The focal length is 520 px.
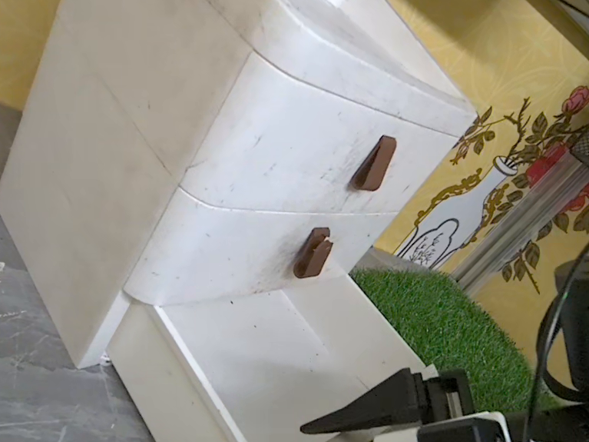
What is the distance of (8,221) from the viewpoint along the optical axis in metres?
0.381

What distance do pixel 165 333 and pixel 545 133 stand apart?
761 millimetres

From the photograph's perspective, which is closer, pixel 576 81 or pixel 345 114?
pixel 345 114

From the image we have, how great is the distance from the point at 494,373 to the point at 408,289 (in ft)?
0.497

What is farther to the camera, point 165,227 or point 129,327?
point 129,327

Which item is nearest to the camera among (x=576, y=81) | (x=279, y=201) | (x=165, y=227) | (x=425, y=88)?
(x=165, y=227)

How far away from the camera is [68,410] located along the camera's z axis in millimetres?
307

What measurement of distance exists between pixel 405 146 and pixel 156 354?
0.694 feet

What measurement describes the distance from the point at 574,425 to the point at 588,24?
23.99 inches

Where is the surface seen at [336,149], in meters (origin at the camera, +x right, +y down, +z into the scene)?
(0.024, -0.038, 0.313)

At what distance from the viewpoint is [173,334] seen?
30.0 centimetres

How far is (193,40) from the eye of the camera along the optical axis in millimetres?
262

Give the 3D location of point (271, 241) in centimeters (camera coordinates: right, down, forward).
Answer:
(-1.7, 1.4, 34.8)

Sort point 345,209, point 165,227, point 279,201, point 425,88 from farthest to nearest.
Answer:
1. point 345,209
2. point 425,88
3. point 279,201
4. point 165,227

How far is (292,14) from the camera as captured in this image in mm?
233

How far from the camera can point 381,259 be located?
83.3 centimetres

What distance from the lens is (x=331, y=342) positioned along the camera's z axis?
0.492 m

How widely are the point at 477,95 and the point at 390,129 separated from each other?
0.495m

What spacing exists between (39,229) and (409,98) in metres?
0.264

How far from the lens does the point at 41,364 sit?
319mm

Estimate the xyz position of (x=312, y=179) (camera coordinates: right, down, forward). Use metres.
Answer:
(0.009, -0.023, 0.318)

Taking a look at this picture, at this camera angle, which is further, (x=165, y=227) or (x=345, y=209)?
(x=345, y=209)

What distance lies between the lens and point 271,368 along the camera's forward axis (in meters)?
0.440
